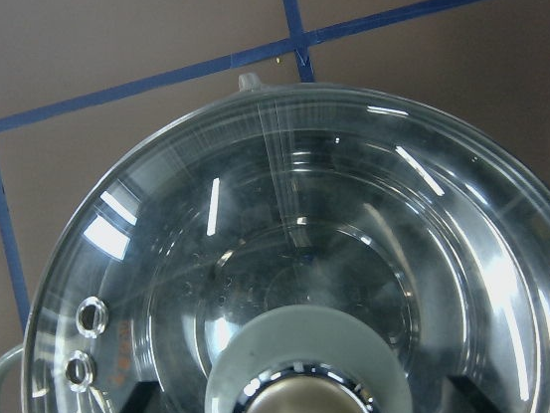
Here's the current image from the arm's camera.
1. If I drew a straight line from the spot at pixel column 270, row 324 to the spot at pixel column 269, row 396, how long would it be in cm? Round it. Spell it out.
two centimetres
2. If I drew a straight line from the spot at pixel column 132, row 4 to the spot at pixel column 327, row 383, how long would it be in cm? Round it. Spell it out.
thirty-one centimetres
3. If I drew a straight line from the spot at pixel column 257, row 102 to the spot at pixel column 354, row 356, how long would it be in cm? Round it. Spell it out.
eleven centimetres
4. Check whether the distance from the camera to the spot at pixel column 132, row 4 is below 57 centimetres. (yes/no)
yes
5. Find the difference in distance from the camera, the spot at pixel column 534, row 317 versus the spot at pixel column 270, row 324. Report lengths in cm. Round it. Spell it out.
five centimetres
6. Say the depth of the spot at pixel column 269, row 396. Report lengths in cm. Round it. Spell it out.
thirteen centimetres
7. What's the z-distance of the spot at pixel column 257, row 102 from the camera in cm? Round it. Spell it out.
twenty centimetres
